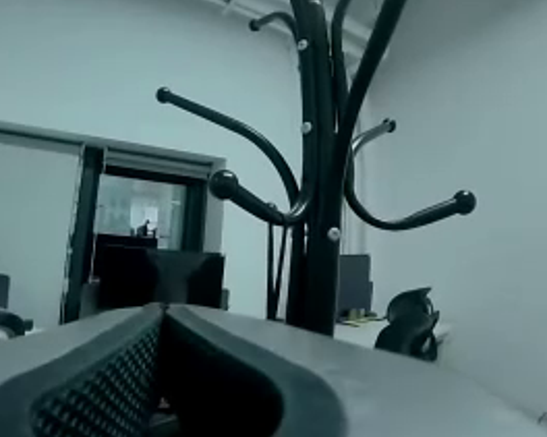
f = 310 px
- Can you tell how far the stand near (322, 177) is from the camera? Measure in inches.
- That's 12.1 inches.
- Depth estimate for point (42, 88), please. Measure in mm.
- The camera is 1276 millimeters from point (42, 88).
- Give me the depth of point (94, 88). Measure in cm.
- Depth: 145.7 centimeters.
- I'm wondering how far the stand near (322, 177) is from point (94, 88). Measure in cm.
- I get 169.3 centimeters.
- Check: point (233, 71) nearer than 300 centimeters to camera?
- yes
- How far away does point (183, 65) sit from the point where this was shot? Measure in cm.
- Around 180.3 centimeters.
